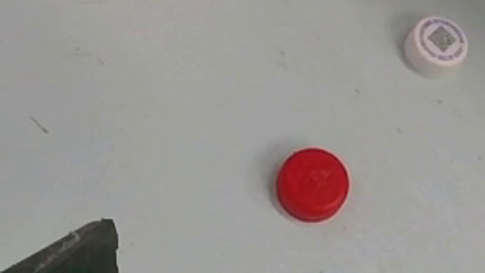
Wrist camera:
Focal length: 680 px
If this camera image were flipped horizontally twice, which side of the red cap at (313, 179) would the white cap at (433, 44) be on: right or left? right
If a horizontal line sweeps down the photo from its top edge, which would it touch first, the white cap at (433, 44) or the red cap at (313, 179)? the white cap
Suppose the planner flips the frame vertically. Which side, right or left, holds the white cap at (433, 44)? right
